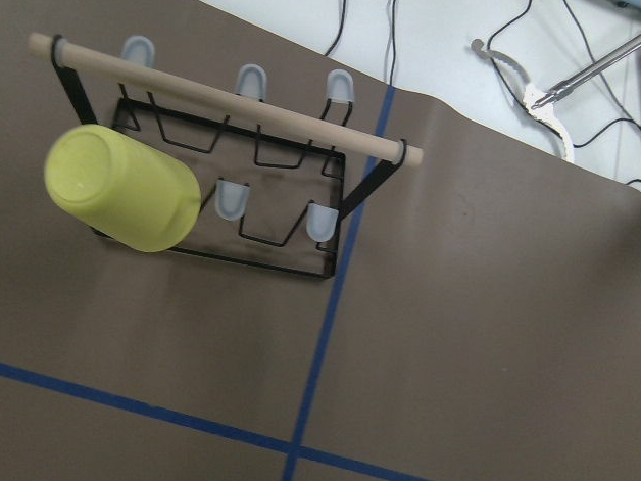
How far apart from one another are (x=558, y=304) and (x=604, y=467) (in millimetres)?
179

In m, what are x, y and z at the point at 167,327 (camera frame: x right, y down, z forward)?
(-0.139, 0.079, 0.433)

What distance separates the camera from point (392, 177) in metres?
0.518

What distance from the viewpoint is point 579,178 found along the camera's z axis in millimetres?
579

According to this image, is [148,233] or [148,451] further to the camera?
[148,451]

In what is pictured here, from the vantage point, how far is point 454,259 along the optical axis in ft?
1.696

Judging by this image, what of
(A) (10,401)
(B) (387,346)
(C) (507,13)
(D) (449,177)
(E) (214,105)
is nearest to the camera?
(E) (214,105)

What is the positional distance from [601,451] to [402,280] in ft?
0.953

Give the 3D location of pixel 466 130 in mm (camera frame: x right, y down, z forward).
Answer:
(171, -129, 554)

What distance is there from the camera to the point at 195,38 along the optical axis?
0.494 m

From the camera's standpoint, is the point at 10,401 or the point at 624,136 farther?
the point at 624,136

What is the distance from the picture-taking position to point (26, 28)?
45.4cm

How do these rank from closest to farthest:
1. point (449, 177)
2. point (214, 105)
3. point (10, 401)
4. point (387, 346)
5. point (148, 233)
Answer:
point (214, 105) < point (148, 233) < point (10, 401) < point (387, 346) < point (449, 177)

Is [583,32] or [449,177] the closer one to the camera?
[449,177]

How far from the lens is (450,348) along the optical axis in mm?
496

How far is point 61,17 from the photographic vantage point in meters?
0.464

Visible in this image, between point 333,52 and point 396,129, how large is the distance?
0.607ft

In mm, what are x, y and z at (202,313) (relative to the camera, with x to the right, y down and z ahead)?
(-110, 68, 443)

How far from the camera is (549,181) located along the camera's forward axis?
56.8cm

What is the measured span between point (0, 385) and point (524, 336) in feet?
1.661

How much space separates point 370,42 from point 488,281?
372 millimetres

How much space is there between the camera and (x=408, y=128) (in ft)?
1.755

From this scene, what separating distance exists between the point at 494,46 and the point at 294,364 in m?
0.573
